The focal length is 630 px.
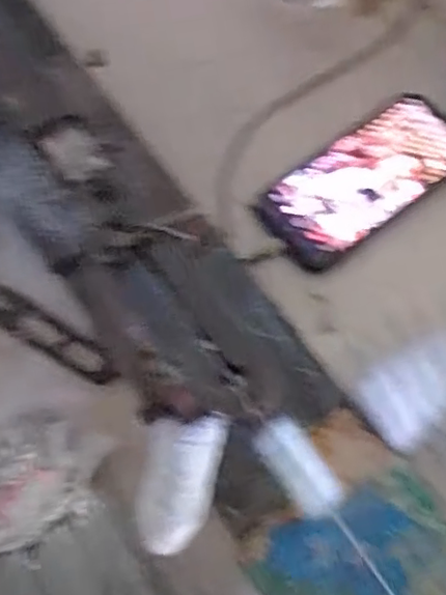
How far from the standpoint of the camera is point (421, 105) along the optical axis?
489mm

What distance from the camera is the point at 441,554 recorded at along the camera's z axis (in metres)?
0.34

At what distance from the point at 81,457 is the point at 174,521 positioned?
10.7cm

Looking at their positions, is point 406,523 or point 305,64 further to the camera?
point 305,64

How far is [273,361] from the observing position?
388 millimetres

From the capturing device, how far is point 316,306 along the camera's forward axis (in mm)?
451

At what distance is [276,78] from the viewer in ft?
1.74

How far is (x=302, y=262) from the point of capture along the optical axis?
1.517 feet

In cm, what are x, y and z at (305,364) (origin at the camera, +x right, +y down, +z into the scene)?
(5.3, 4.2, 39.4)

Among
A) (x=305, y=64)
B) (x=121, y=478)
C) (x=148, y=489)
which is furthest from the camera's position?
(x=305, y=64)

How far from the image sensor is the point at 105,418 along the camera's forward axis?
0.42 meters

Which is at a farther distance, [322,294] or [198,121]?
[198,121]

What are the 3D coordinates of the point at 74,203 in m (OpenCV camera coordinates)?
(-0.095, -0.062, 0.438)

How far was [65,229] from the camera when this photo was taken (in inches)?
17.35

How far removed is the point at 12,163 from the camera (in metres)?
0.46

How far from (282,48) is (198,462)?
373mm

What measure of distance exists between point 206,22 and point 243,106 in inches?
3.56

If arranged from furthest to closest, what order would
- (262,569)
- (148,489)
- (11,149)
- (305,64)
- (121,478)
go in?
(305,64) → (11,149) → (121,478) → (262,569) → (148,489)

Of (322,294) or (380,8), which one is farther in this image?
(380,8)

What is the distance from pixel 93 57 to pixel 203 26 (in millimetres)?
97

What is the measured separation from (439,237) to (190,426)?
0.815 feet

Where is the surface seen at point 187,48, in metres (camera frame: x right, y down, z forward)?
(-0.028, -0.214, 0.553)

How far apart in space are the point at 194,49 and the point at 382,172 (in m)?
0.20
